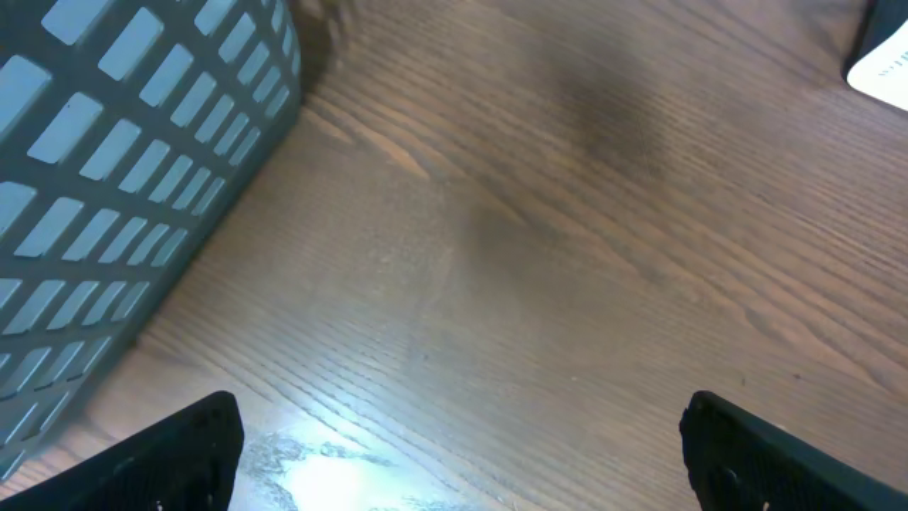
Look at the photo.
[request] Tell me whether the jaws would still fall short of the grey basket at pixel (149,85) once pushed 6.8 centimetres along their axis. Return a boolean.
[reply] true
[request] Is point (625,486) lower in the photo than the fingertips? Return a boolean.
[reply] true
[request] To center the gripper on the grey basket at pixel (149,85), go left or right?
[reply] left
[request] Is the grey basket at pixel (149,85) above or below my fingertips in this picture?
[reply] above
